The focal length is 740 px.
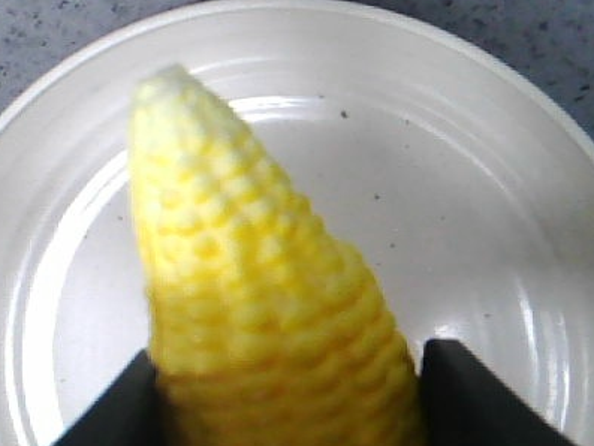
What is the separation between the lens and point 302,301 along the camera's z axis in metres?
0.100

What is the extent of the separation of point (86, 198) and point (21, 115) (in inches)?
1.09

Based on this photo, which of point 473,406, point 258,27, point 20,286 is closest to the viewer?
point 473,406

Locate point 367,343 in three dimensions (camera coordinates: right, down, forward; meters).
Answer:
(0.010, 0.017, 0.105)

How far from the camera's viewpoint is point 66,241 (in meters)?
0.206

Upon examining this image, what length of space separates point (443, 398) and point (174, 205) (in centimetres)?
4.6

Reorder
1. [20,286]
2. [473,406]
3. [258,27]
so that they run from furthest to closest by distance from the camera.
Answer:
[20,286]
[258,27]
[473,406]

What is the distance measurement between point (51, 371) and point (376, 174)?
0.350ft

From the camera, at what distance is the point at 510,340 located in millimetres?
197

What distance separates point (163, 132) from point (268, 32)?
88mm

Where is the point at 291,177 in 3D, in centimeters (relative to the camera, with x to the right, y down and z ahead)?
(-0.2, -1.2, 19.9)

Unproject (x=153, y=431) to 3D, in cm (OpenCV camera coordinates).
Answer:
(-1.9, 2.8, 9.9)

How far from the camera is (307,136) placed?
0.643 feet

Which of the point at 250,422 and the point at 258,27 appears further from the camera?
the point at 258,27

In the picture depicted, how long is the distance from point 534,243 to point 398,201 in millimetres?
36

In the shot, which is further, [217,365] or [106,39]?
[106,39]

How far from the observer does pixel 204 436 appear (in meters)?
0.104

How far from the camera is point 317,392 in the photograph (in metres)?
0.100

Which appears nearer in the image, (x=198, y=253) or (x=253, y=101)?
(x=198, y=253)

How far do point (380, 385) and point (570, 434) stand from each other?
11.1 cm

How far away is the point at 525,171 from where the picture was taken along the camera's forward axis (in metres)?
0.182

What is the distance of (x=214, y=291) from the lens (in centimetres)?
10.0

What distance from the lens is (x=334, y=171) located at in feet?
0.648
